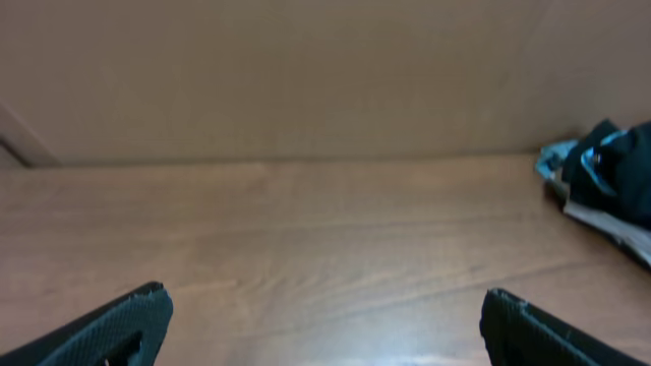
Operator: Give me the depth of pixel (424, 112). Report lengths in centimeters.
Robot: 59.2 centimeters
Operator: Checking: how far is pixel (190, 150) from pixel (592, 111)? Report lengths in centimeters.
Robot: 76.7 centimeters
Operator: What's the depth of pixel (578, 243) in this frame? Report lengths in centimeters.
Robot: 54.3 centimeters
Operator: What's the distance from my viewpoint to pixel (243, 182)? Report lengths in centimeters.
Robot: 62.2 centimeters
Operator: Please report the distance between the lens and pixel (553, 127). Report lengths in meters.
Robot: 0.644 meters
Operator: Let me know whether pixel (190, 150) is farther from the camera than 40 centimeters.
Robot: yes
